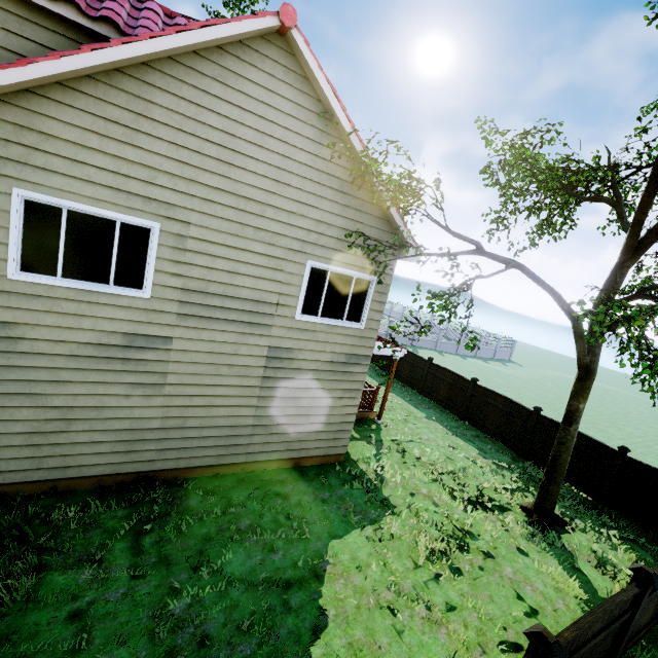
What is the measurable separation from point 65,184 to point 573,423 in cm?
1206

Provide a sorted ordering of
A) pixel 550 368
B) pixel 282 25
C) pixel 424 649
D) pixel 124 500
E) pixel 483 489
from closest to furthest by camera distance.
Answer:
pixel 424 649, pixel 282 25, pixel 124 500, pixel 483 489, pixel 550 368

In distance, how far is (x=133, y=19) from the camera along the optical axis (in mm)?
5641

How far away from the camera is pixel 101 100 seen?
5.18 meters

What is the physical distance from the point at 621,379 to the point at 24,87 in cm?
6460

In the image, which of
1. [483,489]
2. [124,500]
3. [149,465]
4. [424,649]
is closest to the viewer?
[424,649]

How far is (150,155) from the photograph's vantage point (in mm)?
5645

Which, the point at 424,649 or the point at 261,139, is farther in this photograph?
the point at 261,139

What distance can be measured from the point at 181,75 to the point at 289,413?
7.15 m

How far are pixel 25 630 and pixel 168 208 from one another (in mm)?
6375

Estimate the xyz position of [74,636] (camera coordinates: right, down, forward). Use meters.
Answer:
(-3.30, 3.99, 4.26)

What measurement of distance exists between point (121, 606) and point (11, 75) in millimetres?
7563

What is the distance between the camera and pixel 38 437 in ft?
19.6

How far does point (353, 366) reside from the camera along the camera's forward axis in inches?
350

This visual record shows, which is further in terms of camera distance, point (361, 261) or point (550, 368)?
point (550, 368)

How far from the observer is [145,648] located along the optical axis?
4.32 m

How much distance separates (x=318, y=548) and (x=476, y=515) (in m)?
4.59

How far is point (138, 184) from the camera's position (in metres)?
5.68

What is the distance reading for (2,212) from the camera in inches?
197

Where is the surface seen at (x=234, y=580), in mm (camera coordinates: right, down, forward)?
(-1566, 4184, 5477)

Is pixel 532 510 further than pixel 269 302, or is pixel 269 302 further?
pixel 532 510

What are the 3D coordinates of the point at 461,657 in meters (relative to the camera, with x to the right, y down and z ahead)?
(2.05, 5.11, 5.11)

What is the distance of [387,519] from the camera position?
771cm
